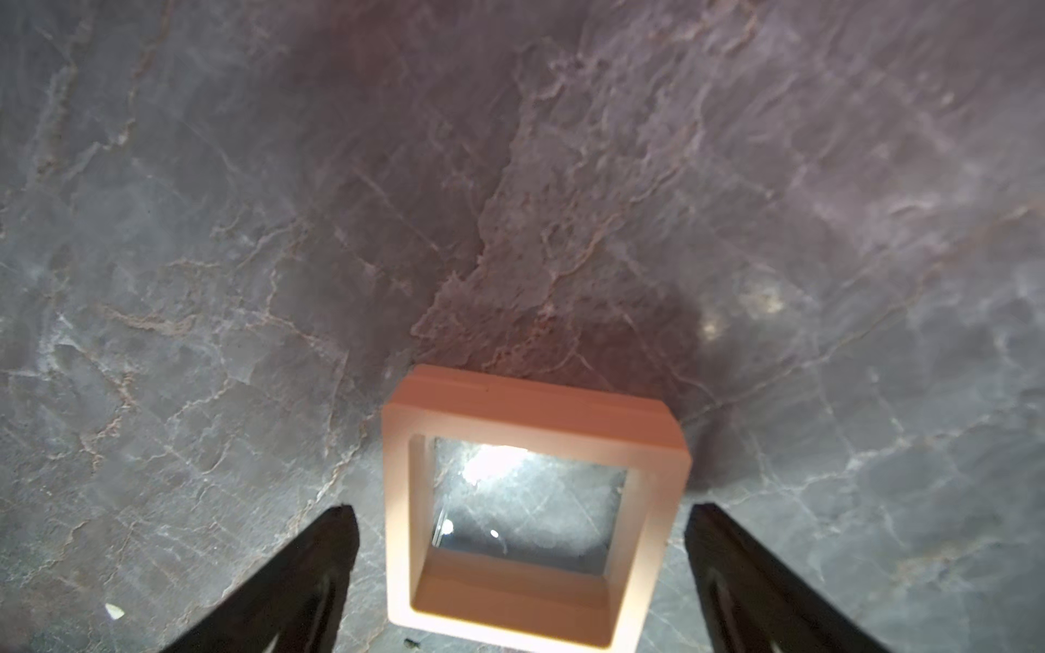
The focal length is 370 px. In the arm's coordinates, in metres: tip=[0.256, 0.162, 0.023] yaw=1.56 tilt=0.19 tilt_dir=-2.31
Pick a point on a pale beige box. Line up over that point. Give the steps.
Pale beige box: at (531, 408)
Going straight down, the gripper lands at: (525, 481)
Error right in the picture ≈ 0.003 m
Error up in the picture ≈ 0.032 m
Picture right, in the arm's axes = (cos(yaw), sin(yaw)) = (cos(1.56), sin(1.56)) = (0.011, 1.000)
Picture up, in the arm's axes = (-sin(yaw), cos(yaw)) = (-1.000, 0.011)
Move = error right × picture right + error up × picture up = 0.003 × (0.011, 1.000) + 0.032 × (-1.000, 0.011) = (-0.032, 0.003) m
New position = tip + move = (0.256, 0.162) + (-0.032, 0.003) = (0.224, 0.165) m
Length of the move = √((-0.032)² + 0.003²) = 0.032 m
Lined up before moving (within 0.02 m)? 0.032 ≥ 0.02, so no
